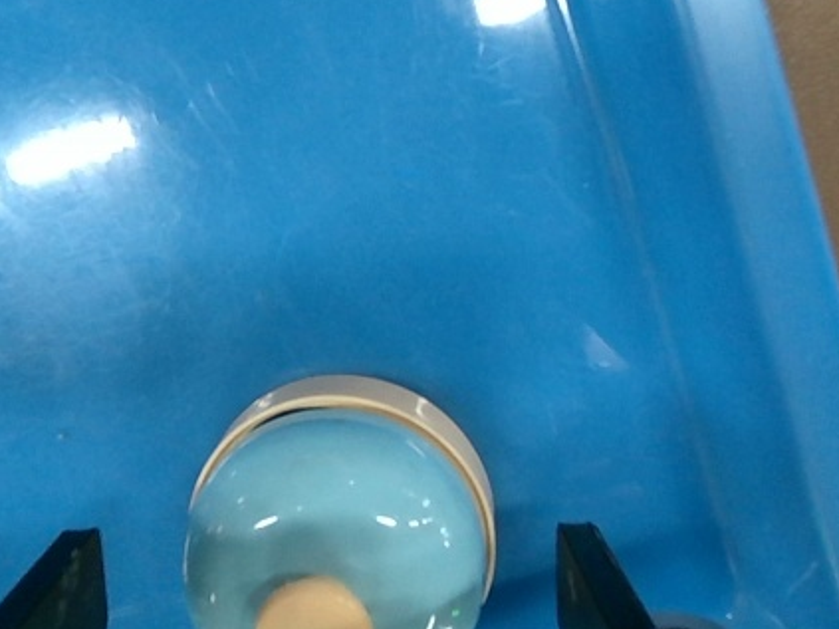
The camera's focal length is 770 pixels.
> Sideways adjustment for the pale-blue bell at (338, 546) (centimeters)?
Just about 0.3 centimetres to the right.
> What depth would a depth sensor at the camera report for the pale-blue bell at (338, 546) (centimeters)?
Around 13.5 centimetres.
